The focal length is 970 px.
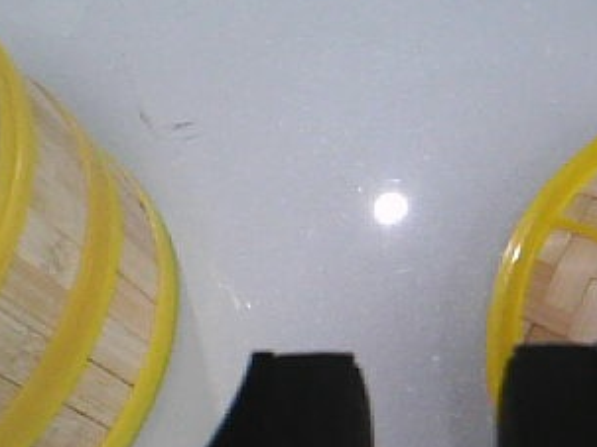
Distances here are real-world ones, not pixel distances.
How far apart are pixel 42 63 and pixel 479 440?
313mm

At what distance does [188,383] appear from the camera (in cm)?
42.2

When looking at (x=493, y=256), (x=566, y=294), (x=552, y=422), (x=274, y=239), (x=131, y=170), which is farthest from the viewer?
(x=131, y=170)

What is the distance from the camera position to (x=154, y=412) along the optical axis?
0.420 meters

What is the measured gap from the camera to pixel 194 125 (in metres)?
0.487

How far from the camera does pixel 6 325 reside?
33.9cm

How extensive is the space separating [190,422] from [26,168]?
0.131 meters

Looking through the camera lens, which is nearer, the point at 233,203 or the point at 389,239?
the point at 389,239

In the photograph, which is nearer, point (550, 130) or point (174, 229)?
point (550, 130)

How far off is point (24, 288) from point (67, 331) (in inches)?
1.22

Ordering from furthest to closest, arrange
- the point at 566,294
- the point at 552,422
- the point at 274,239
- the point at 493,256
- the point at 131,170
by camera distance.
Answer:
the point at 131,170 > the point at 274,239 > the point at 493,256 > the point at 566,294 > the point at 552,422

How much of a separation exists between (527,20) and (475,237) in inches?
4.62

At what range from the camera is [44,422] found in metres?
0.371

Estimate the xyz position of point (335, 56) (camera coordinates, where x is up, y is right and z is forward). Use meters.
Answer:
(0.083, 0.018, 0.479)

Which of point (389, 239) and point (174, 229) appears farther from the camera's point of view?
point (174, 229)

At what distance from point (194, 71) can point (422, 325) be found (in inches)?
7.45

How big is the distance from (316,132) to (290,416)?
1.203 ft

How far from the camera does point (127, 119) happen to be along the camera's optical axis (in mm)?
501

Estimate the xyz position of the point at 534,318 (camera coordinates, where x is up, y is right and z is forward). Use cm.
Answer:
(-3.6, 8.9, 36.2)

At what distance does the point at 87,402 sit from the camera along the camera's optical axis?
38.7 centimetres

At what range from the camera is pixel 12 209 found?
335 millimetres

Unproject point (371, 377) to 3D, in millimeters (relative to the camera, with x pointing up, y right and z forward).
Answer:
(-62, 30, 397)

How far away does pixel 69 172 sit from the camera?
14.74 inches
